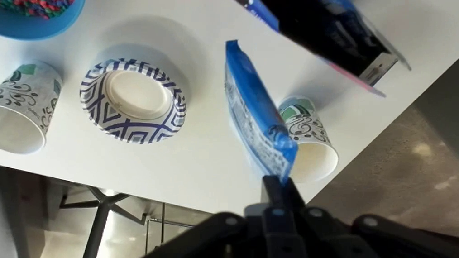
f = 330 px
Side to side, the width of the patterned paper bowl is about 15 centimeters.
